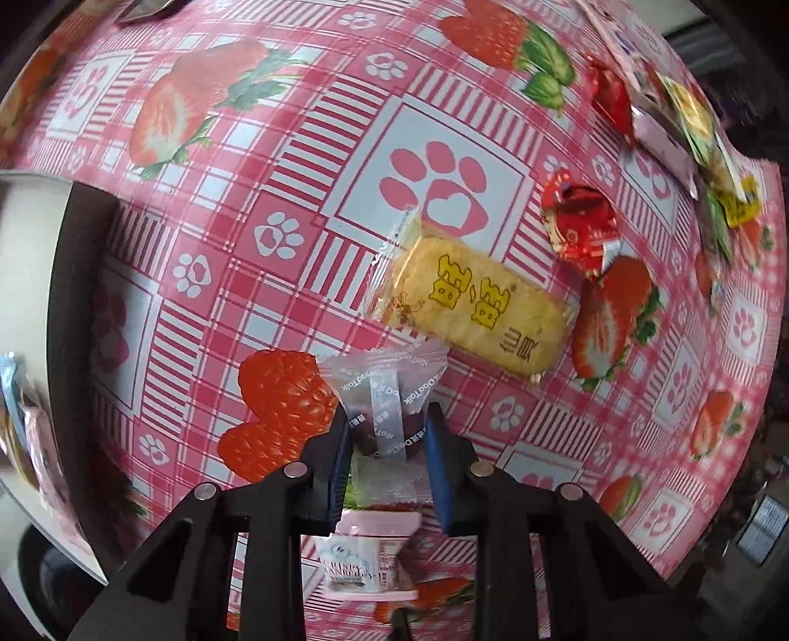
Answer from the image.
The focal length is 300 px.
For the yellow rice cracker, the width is 3.6 centimeters.
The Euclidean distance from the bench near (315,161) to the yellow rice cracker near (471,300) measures 8.0 centimeters.
